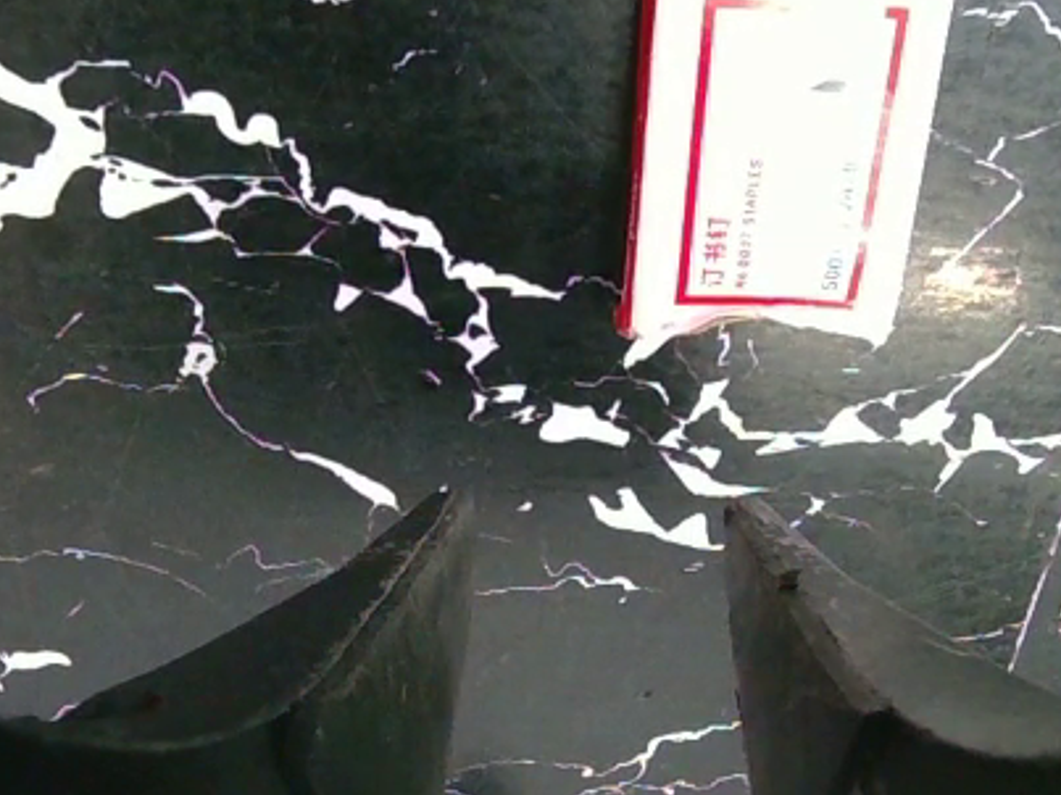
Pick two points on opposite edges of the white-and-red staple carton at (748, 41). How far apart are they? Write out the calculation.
Actual size ≈ 4.0 cm
Endpoints: (644, 34), (943, 55)
Size in pixels = √((943 - 644)² + (55 - 34)²) = 300 px
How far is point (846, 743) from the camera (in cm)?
8.1
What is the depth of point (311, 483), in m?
0.17
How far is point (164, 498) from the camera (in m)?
0.17
